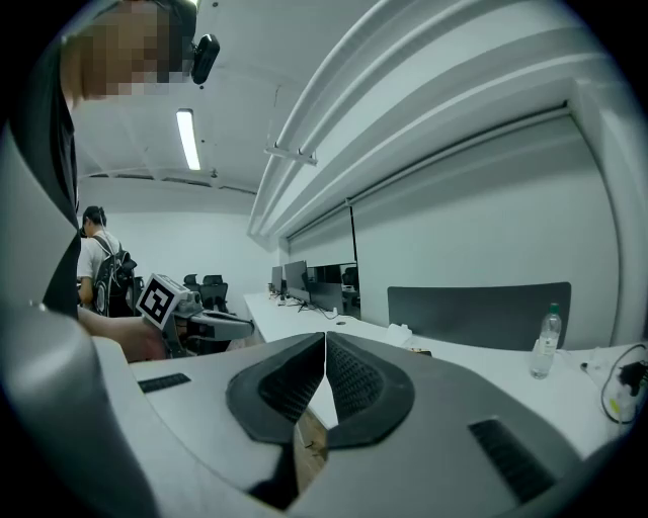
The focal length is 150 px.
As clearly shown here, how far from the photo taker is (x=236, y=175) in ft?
9.871

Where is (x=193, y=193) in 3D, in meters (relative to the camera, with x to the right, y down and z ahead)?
(-3.100, -1.505, 2.801)

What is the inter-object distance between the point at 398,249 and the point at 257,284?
122.29 inches

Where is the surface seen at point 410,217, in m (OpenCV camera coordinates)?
(0.583, -0.273, 0.939)

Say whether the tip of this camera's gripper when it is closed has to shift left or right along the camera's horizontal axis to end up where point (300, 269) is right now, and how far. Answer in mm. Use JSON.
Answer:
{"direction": "left", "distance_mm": 219}

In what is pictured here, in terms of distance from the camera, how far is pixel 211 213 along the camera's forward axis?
2.971 m

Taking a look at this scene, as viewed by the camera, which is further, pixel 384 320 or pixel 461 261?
pixel 384 320

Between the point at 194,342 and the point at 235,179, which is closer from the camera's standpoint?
the point at 194,342

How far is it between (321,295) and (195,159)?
2707 millimetres

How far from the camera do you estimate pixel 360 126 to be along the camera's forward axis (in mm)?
858

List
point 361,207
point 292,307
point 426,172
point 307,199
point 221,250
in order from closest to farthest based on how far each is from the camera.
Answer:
point 426,172 → point 361,207 → point 292,307 → point 307,199 → point 221,250

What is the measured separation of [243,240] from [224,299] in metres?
1.450

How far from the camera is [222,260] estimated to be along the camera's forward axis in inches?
115.85

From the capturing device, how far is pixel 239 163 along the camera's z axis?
2.618m

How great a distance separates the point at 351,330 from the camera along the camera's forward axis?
0.858m

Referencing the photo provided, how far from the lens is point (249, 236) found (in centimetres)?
339.2

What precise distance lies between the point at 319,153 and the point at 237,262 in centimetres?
284.3

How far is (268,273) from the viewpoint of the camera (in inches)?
136.21

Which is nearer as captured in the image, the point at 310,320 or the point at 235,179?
the point at 310,320

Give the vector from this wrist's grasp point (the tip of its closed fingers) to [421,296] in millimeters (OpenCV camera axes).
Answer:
(458, 133, 522)

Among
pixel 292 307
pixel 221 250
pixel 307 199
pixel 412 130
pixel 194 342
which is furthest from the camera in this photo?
pixel 221 250

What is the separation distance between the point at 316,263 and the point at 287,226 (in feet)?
2.894

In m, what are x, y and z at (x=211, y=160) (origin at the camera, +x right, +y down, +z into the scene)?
(-2.292, -1.956, 2.344)

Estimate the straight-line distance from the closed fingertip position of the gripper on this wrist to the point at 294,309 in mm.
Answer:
1485

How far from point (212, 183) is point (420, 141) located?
13.860ft

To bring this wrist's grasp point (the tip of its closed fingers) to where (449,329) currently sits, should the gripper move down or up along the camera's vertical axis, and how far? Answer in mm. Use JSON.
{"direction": "down", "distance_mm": 260}

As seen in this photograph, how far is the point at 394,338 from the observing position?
0.648 metres
